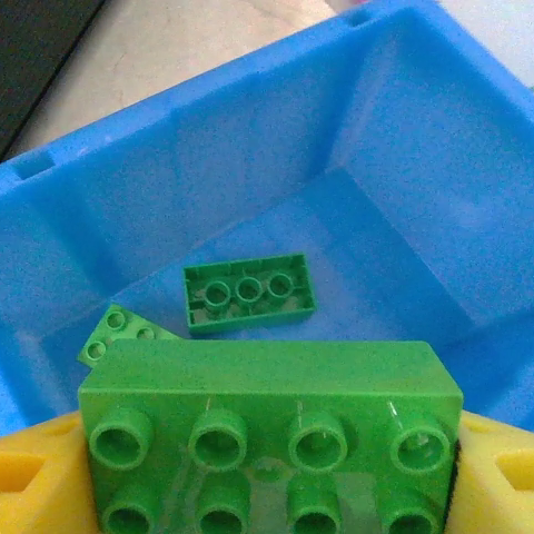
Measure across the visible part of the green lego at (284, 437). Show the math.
Actual size ≈ 6.1 cm
Edge pixels: (87, 437), (456, 437)
Size in pixels = 456 - 87 = 369 px
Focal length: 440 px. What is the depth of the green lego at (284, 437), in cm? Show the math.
Depth = focal length × actual size / size in pixels = 440 × 6.1 / 369 = 7.3 cm
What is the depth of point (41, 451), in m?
0.07
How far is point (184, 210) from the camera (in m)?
0.21
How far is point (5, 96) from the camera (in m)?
0.23
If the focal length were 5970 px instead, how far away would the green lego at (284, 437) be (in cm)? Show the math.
Depth = focal length × actual size / size in pixels = 5970 × 6.1 / 369 = 98.7 cm
